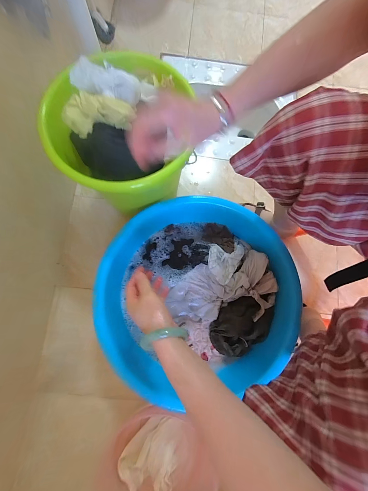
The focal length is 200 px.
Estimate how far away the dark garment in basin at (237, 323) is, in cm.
53.5
